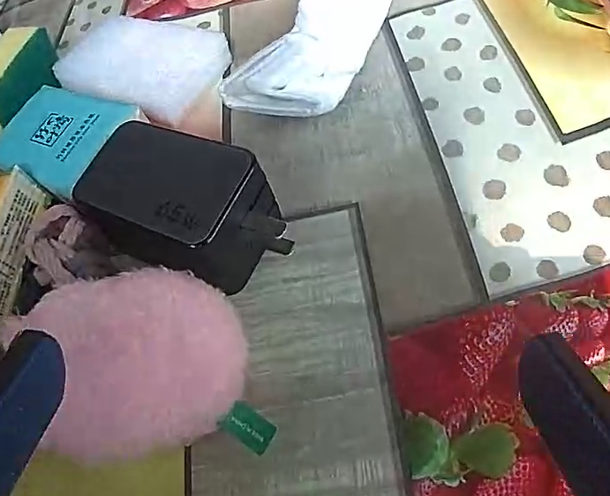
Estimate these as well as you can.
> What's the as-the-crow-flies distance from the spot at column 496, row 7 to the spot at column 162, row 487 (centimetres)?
roughly 25.5 cm
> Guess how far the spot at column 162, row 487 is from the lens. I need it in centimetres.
roughly 16.4 cm
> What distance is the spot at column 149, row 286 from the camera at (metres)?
roughly 0.158 m
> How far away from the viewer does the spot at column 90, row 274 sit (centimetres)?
roughly 18.6 cm
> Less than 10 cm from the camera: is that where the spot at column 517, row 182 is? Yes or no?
no
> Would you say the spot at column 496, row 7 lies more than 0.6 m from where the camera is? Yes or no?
no
